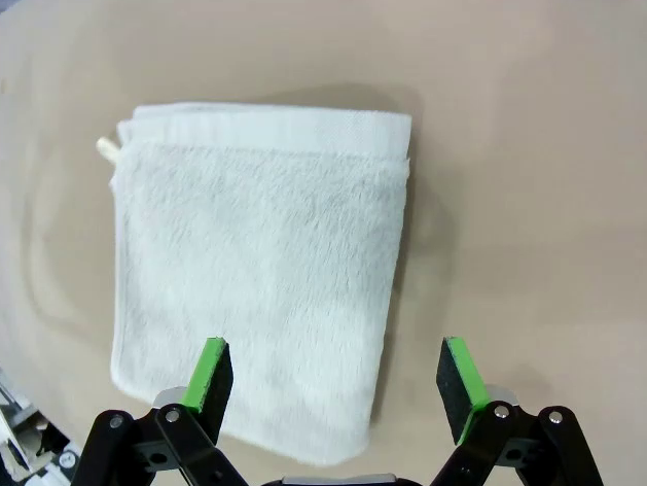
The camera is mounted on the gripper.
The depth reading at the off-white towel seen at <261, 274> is 199 mm.
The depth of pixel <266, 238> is 193 mm.
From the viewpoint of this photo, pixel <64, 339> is 326 mm away.
